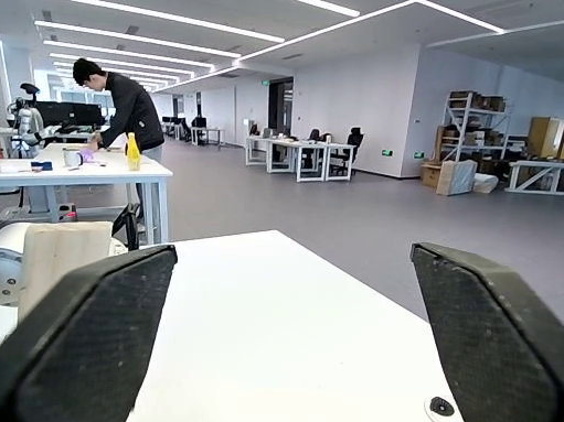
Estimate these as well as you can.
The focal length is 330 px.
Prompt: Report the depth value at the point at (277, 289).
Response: ~24.9 inches

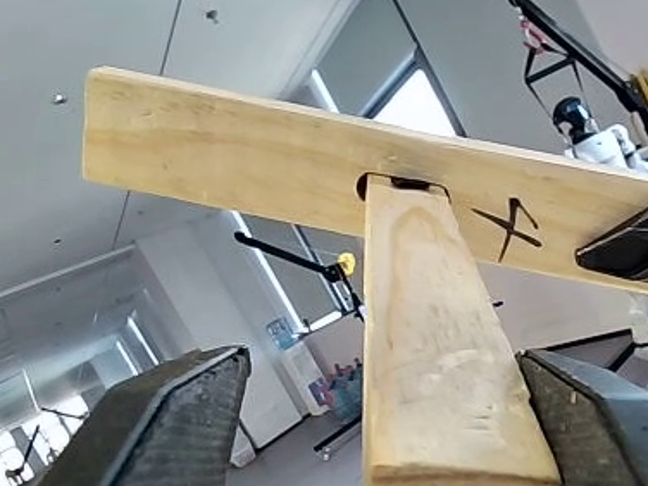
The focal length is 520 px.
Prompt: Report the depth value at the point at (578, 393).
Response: ~2.6 inches

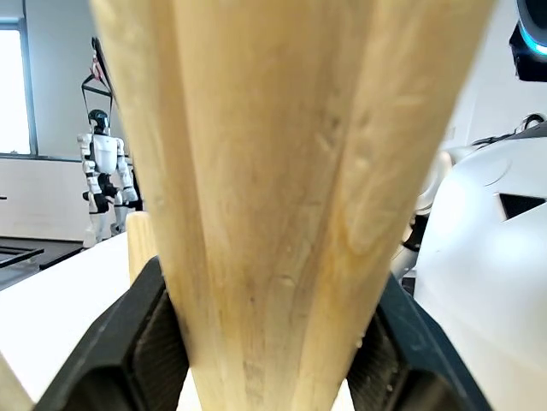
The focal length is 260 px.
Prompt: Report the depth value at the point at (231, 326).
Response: ~2.4 inches

